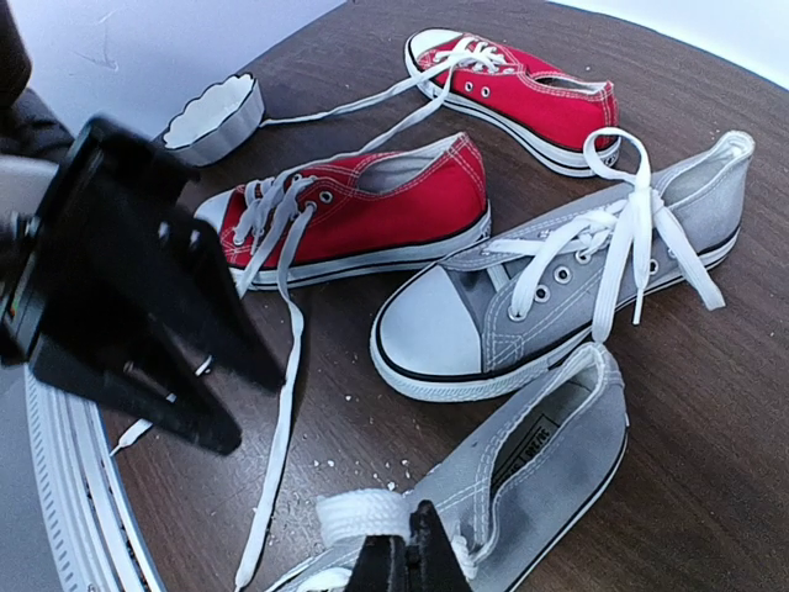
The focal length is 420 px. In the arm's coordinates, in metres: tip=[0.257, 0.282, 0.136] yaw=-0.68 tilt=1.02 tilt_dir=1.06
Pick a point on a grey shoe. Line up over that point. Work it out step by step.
Grey shoe: at (491, 315)
Spot straight below the gripper: (407, 517)
Error right in the picture ≈ 0.022 m
Error up in the picture ≈ 0.096 m
Picture right, in the arm's axes = (cos(yaw), sin(yaw)) = (cos(-0.68), sin(-0.68)) = (0.778, -0.629)
Picture up, in the arm's axes = (-sin(yaw), cos(yaw)) = (0.629, 0.778)
Move = error right × picture right + error up × picture up = 0.022 × (0.778, -0.629) + 0.096 × (0.629, 0.778) = (0.077, 0.061) m
Goal = tip + move = (0.257, 0.282) + (0.077, 0.061) = (0.334, 0.343) m
Distance to move = √(0.077² + 0.061²) = 0.098 m
Lined up before the move (within 0.02 m)? 0.098 ≥ 0.02, so no
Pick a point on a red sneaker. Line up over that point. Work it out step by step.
Red sneaker: at (396, 210)
Spot straight below the gripper: (407, 517)
Error right in the picture ≈ -0.026 m
Error up in the picture ≈ 0.181 m
Picture right, in the arm's axes = (cos(yaw), sin(yaw)) = (cos(-0.68), sin(-0.68)) = (0.778, -0.629)
Picture up, in the arm's axes = (-sin(yaw), cos(yaw)) = (0.629, 0.778)
Move = error right × picture right + error up × picture up = -0.026 × (0.778, -0.629) + 0.181 × (0.629, 0.778) = (0.094, 0.157) m
Goal = tip + move = (0.257, 0.282) + (0.094, 0.157) = (0.351, 0.439) m
Distance to move = √(0.094² + 0.157²) = 0.183 m
Lined up before the move (within 0.02 m)? 0.183 ≥ 0.02, so no
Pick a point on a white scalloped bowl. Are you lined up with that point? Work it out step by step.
White scalloped bowl: at (210, 141)
Spot straight below the gripper: (407, 517)
Error right in the picture ≈ -0.239 m
Error up in the picture ≈ 0.360 m
Picture right, in the arm's axes = (cos(yaw), sin(yaw)) = (cos(-0.68), sin(-0.68)) = (0.778, -0.629)
Picture up, in the arm's axes = (-sin(yaw), cos(yaw)) = (0.629, 0.778)
Move = error right × picture right + error up × picture up = -0.239 × (0.778, -0.629) + 0.360 × (0.629, 0.778) = (0.040, 0.430) m
Goal = tip + move = (0.257, 0.282) + (0.040, 0.430) = (0.297, 0.712) m
Distance to move = √(0.040² + 0.430²) = 0.432 m
Lined up (within 0.02 m)? 0.432 ≥ 0.02, so no
